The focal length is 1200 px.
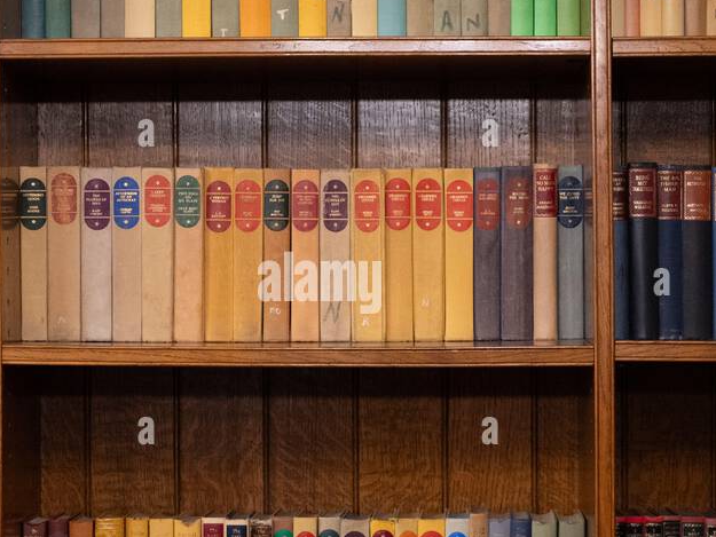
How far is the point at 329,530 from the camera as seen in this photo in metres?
1.78

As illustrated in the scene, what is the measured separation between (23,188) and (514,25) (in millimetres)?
773

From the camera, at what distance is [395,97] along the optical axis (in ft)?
6.54

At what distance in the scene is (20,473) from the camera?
180 cm

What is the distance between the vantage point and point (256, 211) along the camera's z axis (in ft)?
5.93

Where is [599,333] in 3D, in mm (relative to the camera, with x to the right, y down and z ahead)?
(344, 94, 1716)

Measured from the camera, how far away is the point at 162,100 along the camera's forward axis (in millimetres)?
1989

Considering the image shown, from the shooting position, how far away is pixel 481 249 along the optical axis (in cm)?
181

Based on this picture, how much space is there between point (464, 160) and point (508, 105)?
114 mm

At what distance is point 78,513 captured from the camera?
6.37 feet

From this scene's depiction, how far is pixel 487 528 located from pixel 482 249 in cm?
42

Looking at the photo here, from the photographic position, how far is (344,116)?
200cm

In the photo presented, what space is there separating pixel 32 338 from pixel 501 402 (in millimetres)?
765

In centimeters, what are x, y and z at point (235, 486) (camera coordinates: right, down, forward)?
(-20, 36, 197)

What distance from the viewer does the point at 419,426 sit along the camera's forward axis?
1.99 meters

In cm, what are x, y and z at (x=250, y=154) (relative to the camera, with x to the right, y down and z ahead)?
(-18, -19, 199)

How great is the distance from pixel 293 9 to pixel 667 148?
658 mm

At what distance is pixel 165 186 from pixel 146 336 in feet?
0.75
